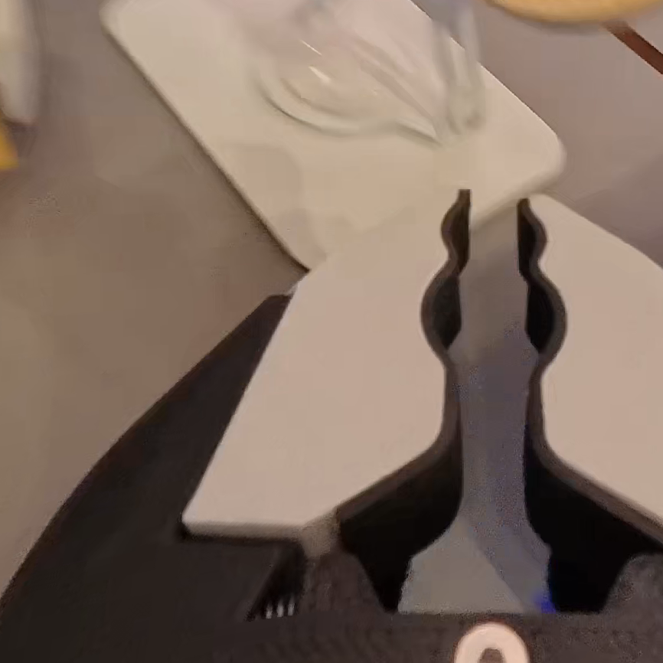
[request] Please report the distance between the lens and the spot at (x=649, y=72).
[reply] 35.9 cm.
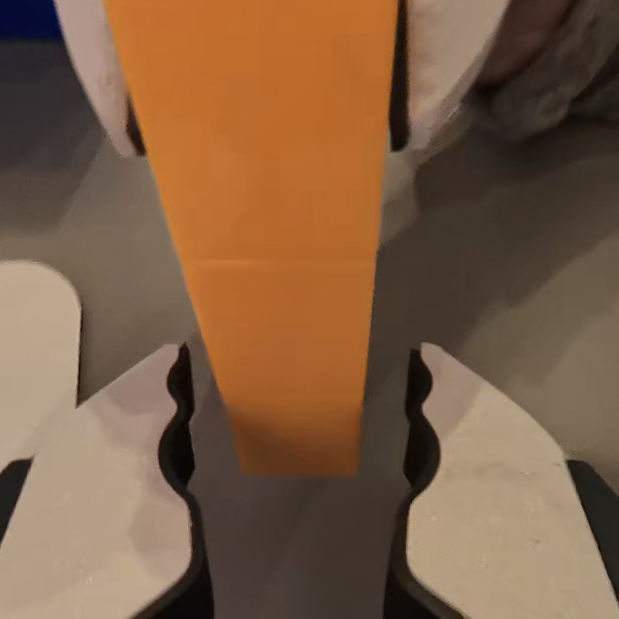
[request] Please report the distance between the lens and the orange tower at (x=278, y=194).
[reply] 8.1 cm.
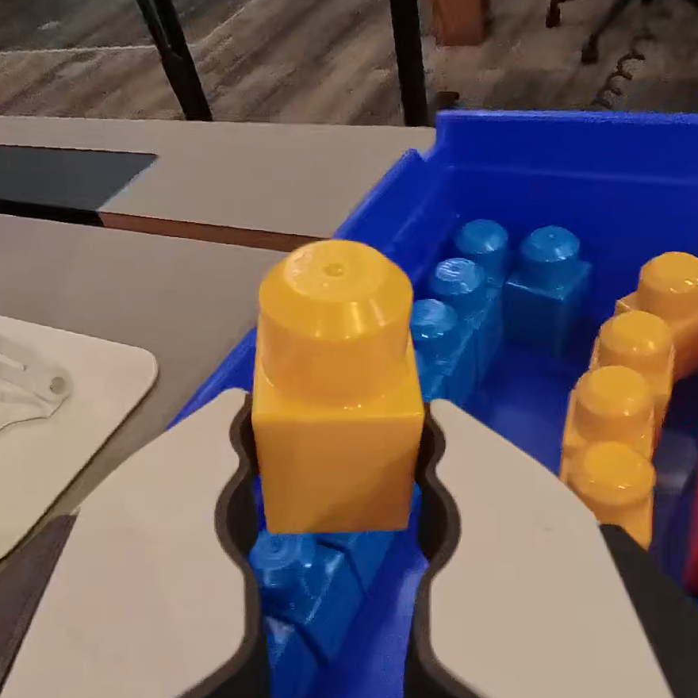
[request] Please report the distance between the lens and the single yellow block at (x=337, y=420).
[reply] 11.4 cm.
